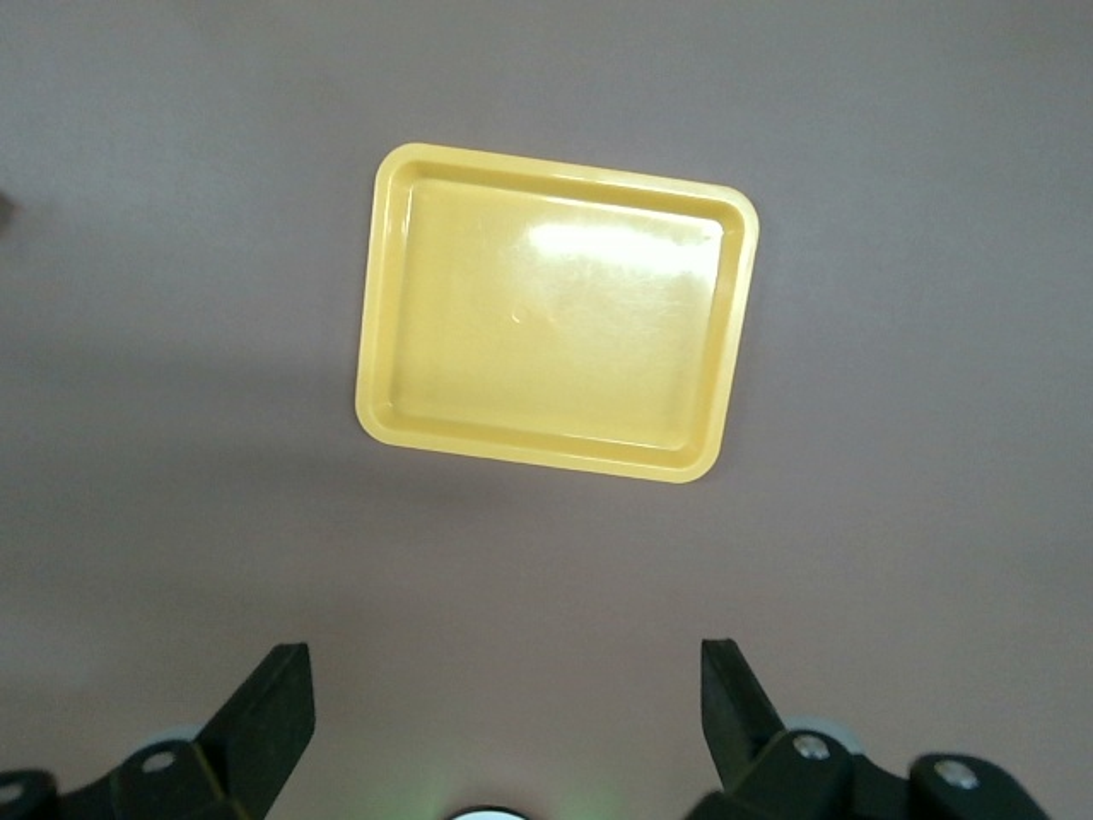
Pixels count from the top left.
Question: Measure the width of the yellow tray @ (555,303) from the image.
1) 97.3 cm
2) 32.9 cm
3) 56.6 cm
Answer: 2)

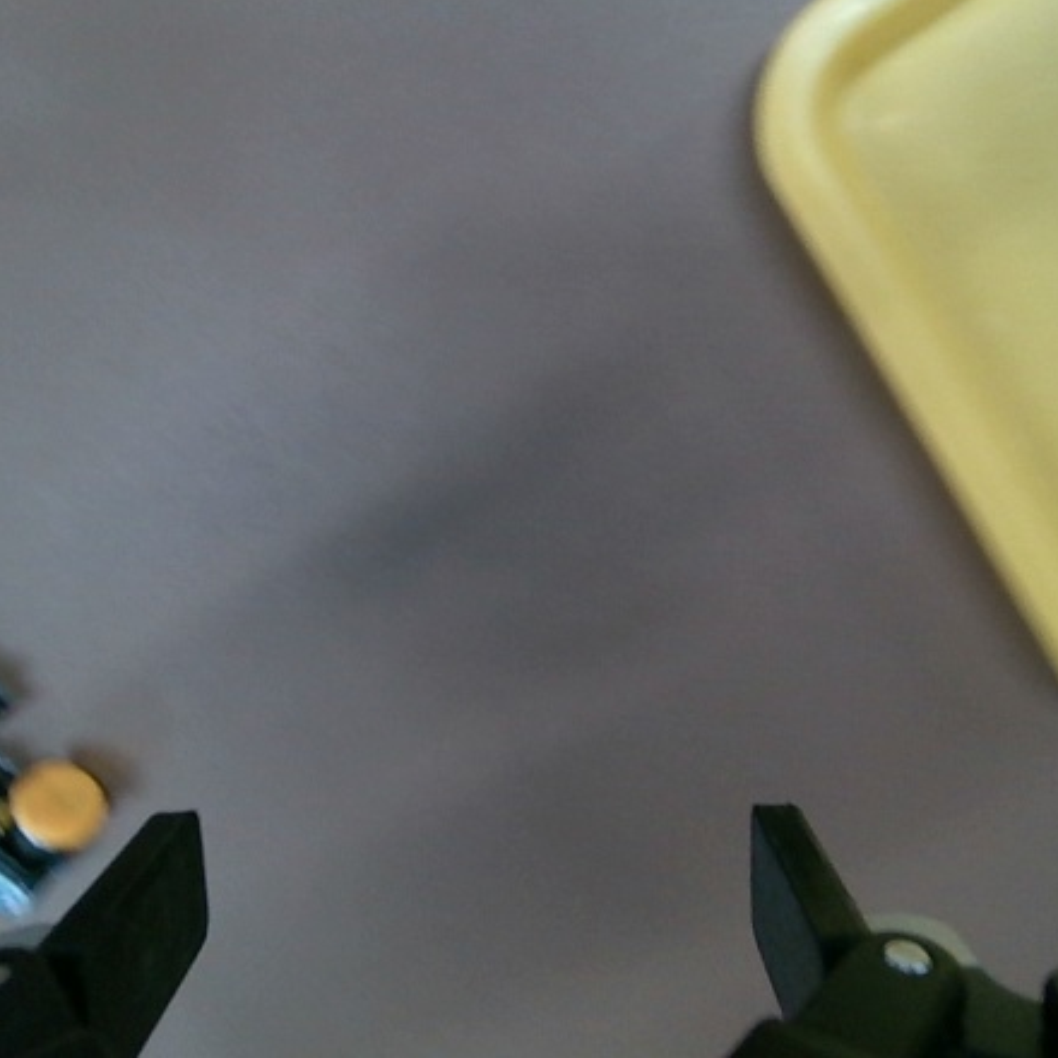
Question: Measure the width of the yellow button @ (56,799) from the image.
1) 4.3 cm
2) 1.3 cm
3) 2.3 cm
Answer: 1)

